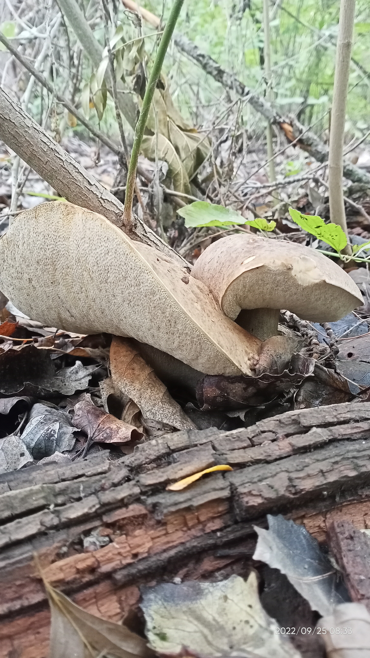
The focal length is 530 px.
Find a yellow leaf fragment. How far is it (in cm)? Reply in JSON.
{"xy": [195, 478], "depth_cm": 22.9}
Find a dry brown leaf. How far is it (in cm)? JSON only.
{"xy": [144, 385], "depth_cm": 33.5}
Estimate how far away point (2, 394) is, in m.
0.360
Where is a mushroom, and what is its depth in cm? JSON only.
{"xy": [274, 282], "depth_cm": 29.2}
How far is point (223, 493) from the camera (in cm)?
22.7
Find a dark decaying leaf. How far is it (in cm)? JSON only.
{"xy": [250, 387], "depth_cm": 31.4}
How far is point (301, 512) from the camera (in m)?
0.230
